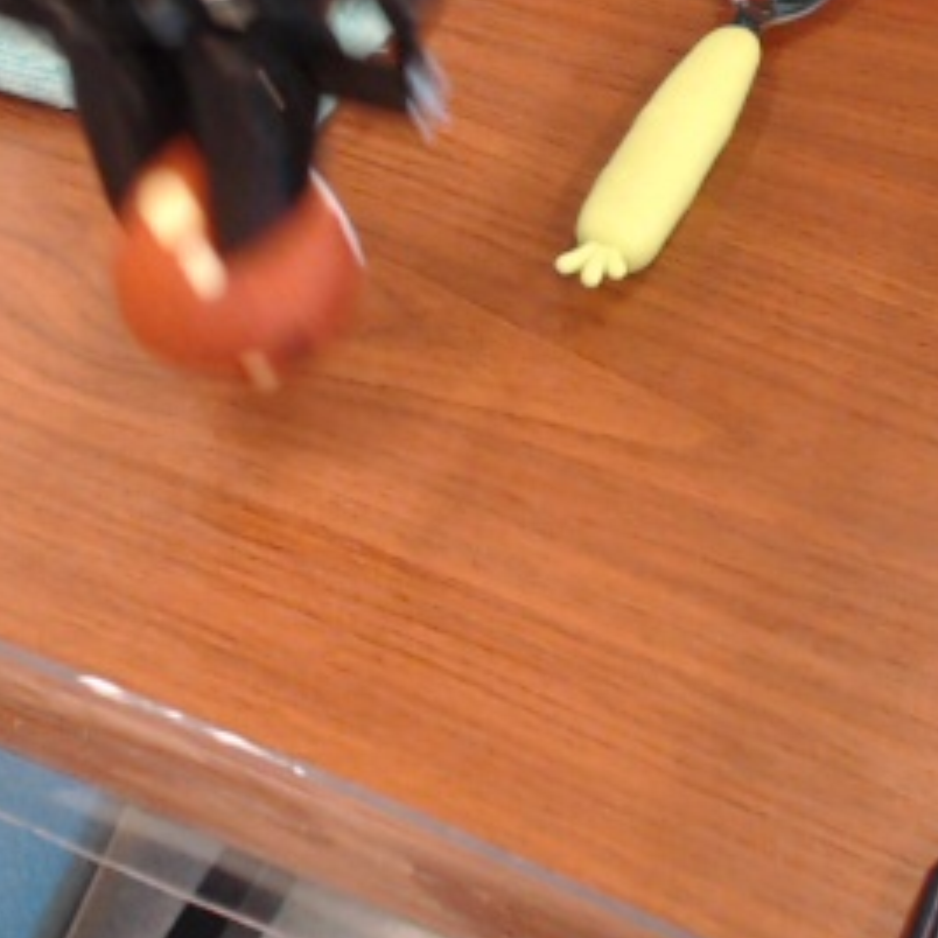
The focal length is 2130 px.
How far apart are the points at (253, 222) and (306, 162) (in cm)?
2.2
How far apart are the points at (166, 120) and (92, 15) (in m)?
0.031
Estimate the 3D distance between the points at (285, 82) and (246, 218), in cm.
3.0
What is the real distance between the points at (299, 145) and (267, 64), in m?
0.037
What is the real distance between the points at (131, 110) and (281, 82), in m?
0.036
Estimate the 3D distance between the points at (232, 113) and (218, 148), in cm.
1.0
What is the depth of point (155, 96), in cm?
43.0
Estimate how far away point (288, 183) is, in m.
0.433
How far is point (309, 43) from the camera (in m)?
0.403
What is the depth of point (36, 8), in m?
0.424
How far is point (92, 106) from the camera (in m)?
0.417
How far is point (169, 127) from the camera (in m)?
0.432
